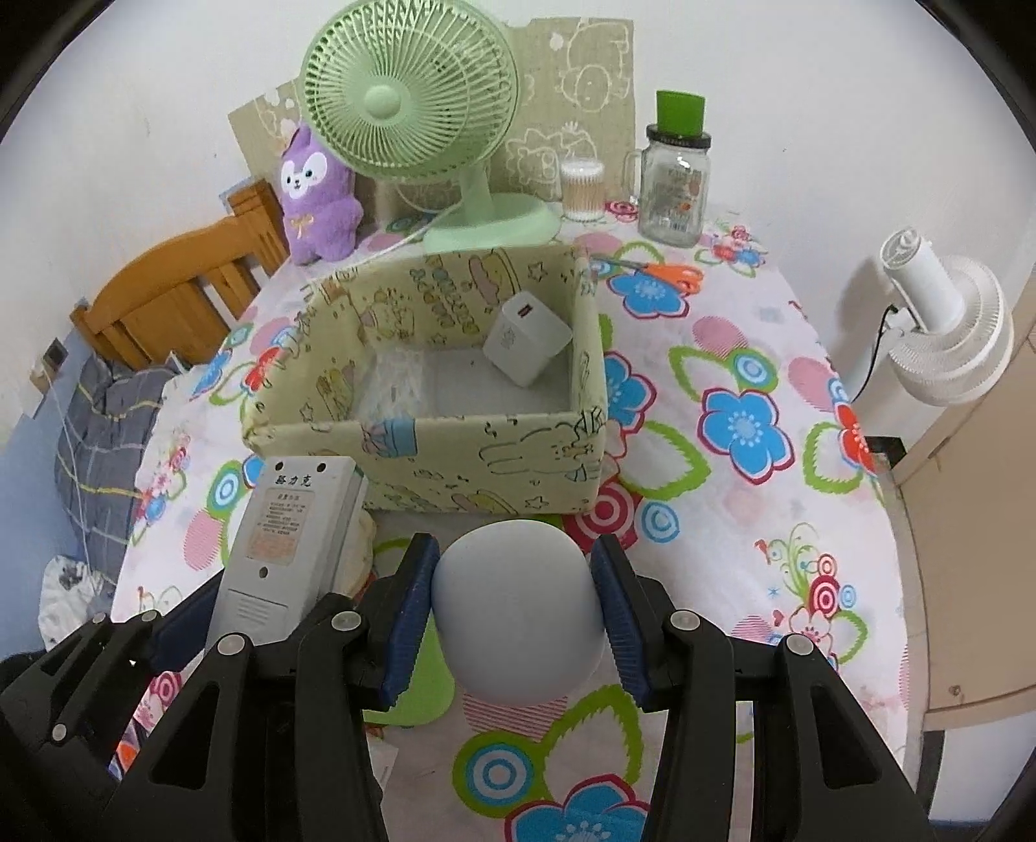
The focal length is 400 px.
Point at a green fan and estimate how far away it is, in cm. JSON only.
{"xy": [405, 124], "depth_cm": 24.9}
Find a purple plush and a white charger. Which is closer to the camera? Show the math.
Purple plush: pixel (322, 208), depth ≈ 42.2 cm
White charger: pixel (526, 337), depth ≈ 24.4 cm
Depths: 24.4 < 42.2
Closer to the camera: white charger
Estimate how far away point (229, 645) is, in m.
0.061
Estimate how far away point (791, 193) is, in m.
0.410
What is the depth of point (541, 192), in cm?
49.6
